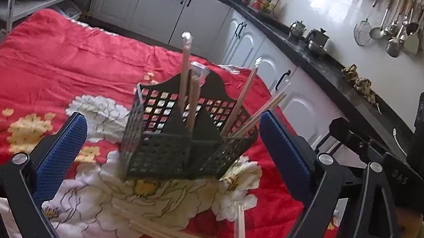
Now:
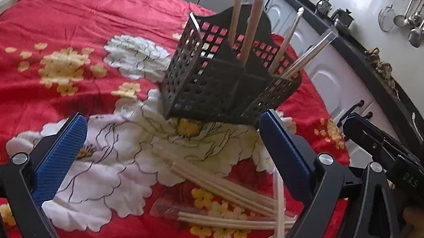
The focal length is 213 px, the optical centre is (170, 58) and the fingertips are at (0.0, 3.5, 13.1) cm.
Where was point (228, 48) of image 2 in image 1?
[177, 115]
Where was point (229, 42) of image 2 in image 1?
[180, 106]
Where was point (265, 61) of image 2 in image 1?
[218, 122]
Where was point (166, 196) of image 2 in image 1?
out of view
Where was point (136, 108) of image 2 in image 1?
[94, 172]
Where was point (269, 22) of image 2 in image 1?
[221, 81]
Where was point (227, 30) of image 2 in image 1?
[177, 95]
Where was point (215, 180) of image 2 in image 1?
[172, 233]
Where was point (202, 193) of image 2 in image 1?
out of view
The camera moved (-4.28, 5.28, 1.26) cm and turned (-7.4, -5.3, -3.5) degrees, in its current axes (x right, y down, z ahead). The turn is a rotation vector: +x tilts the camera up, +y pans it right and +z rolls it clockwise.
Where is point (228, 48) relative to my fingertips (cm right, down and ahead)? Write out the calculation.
Same point in image 1: (177, 115)
Lens distortion: small
With the camera's turn undone = (177, 115) rotated by (7.4, 5.3, 3.5) degrees = (194, 88)
Shift in y = 88 - 48 = 40 px
Pixels from centre = 88 - 58 = 30 px
Depth = (focal length * move down - pixels from centre * move ahead) / shift = (213 * 5.28 - 30 * 1.26) / 40 = (1124.64 - 37.8) / 40 = 1086.84 / 40 = 27.2 cm
Right of the camera: about 7.7 cm
Down from the camera: about -1.2 cm
Offset = (right, down, depth) - fingertips = (7.7, -1.2, 27.2) - (0.0, 3.5, 13.1) = (7.7, -4.7, 14.1) cm
Between the fingers? no
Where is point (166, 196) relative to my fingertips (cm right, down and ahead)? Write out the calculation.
Same point in image 1: out of view, so can't triangulate
Depth: about 18.1 cm
Right of the camera: about -0.4 cm
Down from the camera: about 14.0 cm
Offset = (right, down, depth) - fingertips = (-0.4, 14.0, 18.1) - (0.0, 3.5, 13.1) = (-0.4, 10.5, 5.0) cm
Between the fingers? no
